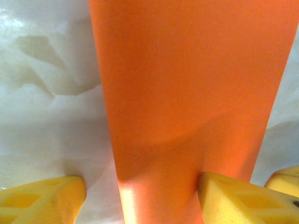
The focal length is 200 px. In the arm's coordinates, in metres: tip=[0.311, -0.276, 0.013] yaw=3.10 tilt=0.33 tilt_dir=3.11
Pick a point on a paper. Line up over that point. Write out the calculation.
Paper: pixel (179, 88)
Where the gripper would land: (138, 180)
Offset right in the image ≈ 0.016 m
Offset up in the image ≈ 0.046 m
Image right, in the arm's axes = (cos(yaw), sin(yaw)) = (cos(3.10), sin(3.10)) = (-0.999, 0.042)
Image up, in the arm's axes = (-sin(yaw), cos(yaw)) = (-0.042, -0.999)
Move = offset right · image right + offset up · image up = 0.016 · (-0.999, 0.042) + 0.046 · (-0.042, -0.999) = (-0.018, -0.045) m
New position = tip + move = (0.311, -0.276) + (-0.018, -0.045) = (0.293, -0.321) m
Length of the move = √((-0.018)² + (-0.045)²) = 0.048 m
Lined up to begin with (within 0.02 m)? 0.048 ≥ 0.02, so no
